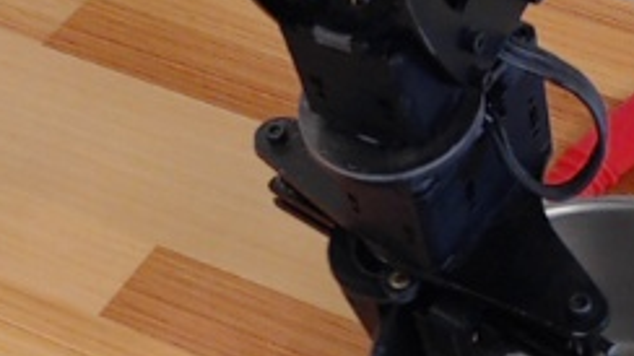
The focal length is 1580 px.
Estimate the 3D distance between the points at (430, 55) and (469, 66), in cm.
0.8
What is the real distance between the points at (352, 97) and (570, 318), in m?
0.073
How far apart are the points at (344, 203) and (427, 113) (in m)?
0.065
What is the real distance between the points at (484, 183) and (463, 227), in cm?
1.1
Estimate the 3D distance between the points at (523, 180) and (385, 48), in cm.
8.1
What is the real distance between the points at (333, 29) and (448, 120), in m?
0.038
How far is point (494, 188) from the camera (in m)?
0.358
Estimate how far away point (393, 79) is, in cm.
30.3
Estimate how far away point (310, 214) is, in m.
0.401
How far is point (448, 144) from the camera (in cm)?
32.4
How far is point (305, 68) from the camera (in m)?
0.316
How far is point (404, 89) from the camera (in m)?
0.306
